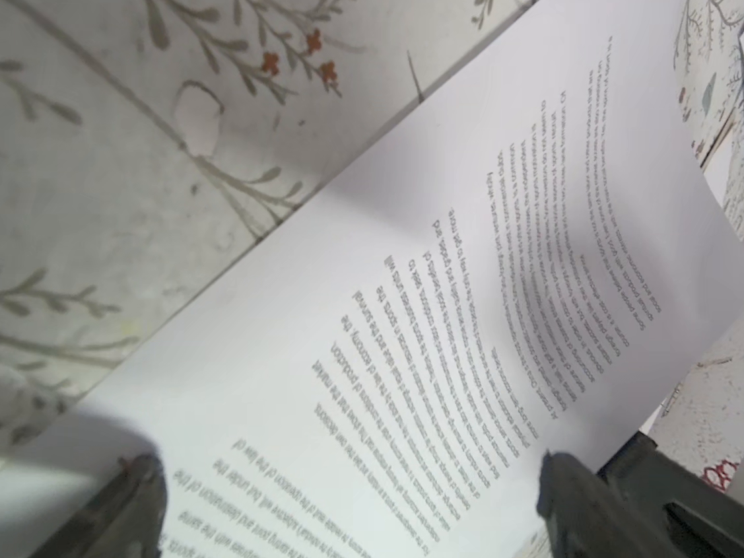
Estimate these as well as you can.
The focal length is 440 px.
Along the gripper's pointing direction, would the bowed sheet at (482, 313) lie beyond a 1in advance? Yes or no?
Yes.
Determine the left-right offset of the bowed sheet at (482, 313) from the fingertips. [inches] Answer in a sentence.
The lateral move that lines the hand up with the bowed sheet at (482, 313) is 1.8in to the right.
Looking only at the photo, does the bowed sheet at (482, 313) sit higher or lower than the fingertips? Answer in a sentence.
In the photo, the bowed sheet at (482, 313) appears higher than the fingertips.
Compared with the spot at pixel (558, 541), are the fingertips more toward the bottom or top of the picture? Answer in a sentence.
The fingertips are closer to the top edge than the spot at pixel (558, 541).
